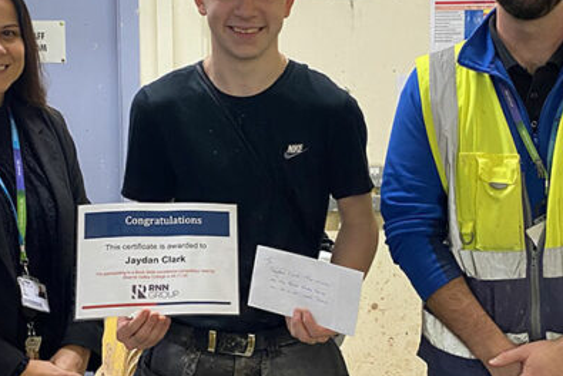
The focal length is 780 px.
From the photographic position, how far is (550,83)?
5.47ft

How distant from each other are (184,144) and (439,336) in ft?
2.27

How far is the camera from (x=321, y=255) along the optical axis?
1732mm

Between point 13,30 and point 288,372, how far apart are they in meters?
0.97

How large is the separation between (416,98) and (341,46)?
5.52ft

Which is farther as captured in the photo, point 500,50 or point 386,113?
point 386,113

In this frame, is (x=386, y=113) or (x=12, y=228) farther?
(x=386, y=113)

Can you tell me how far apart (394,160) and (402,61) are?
5.70 feet

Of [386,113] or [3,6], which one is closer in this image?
[3,6]

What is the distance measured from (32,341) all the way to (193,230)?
46 cm

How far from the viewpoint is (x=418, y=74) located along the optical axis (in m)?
1.71

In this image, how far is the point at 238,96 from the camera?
162 centimetres

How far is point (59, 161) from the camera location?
1.82 metres

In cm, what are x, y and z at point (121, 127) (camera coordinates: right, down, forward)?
(-70, -26, 340)

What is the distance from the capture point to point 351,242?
1.67 metres

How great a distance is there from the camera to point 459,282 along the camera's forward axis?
5.37ft

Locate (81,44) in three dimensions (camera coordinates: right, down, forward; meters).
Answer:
(-0.86, -0.62, 3.36)

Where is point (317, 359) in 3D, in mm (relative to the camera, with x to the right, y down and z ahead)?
(74, 359, 1623)

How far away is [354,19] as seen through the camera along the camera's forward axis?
3.31 m

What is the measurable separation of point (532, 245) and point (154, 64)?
2090 mm

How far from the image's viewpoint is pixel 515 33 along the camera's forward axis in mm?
1697
